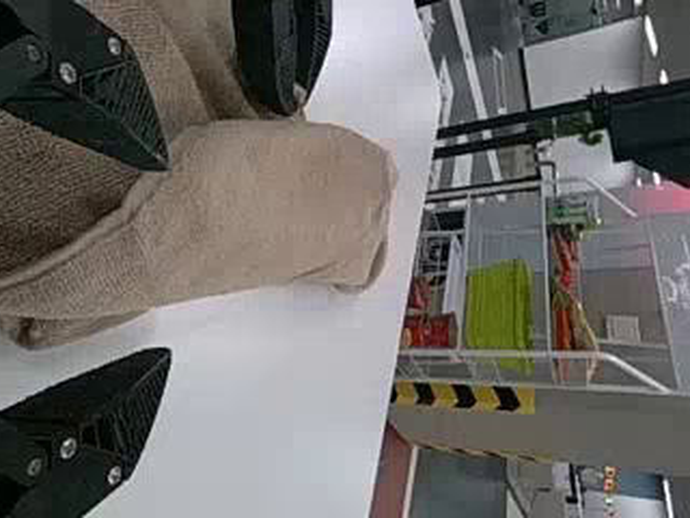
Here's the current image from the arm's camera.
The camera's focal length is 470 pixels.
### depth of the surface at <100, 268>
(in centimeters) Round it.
19 cm

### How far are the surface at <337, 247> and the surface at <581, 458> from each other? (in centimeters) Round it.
257 cm

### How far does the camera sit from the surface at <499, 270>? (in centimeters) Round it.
168 cm

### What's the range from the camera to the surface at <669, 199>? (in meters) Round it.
2.39 m

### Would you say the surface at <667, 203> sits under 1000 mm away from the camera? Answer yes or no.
no

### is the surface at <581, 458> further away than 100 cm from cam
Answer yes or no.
yes

